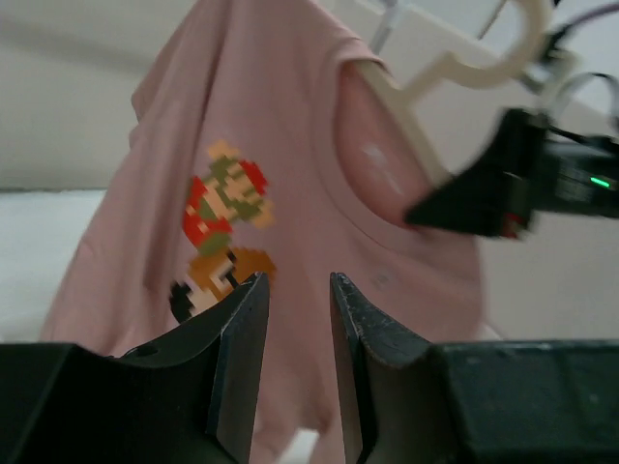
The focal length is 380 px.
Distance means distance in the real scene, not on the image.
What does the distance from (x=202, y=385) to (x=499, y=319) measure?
74.3cm

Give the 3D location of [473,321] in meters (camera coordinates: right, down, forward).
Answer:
(0.143, 0.074, 0.334)

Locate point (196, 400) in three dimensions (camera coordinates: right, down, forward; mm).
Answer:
(-19, 26, 61)

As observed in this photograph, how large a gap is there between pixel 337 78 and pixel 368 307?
0.270 metres

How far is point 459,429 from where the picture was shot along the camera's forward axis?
3.2 cm

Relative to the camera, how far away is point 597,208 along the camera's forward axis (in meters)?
0.274

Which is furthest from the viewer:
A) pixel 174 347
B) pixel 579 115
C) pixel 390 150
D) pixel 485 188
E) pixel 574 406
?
pixel 579 115

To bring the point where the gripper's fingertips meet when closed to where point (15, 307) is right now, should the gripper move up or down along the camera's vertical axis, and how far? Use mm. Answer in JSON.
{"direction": "down", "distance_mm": 67}

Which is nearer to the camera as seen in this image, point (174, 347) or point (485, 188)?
point (174, 347)

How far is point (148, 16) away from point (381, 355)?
25.43 inches

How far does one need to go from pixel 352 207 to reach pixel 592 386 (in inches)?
12.75

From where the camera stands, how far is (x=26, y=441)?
0.098 feet

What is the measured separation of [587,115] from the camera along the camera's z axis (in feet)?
1.886

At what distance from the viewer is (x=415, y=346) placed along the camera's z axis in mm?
76

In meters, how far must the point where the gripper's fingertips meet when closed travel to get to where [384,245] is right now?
0.214

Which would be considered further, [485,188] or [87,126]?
[87,126]

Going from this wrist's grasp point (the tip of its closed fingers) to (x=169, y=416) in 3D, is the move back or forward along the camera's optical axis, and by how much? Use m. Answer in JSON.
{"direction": "back", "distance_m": 0.094}

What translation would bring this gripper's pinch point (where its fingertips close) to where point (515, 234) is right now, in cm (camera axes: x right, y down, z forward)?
(16.1, -1.9, 13.8)

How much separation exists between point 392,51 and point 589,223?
47.0cm

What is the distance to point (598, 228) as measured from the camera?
587 mm

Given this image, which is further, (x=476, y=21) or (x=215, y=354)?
(x=476, y=21)

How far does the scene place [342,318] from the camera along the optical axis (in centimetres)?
9.9

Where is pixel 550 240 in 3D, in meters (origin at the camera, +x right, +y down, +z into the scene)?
(0.400, 0.005, 0.629)

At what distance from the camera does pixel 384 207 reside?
1.130 ft

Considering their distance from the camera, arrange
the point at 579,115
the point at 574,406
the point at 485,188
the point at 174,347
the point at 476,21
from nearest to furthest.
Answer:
the point at 574,406 < the point at 174,347 < the point at 485,188 < the point at 579,115 < the point at 476,21

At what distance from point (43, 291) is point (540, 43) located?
586mm

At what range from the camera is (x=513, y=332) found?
0.687 meters
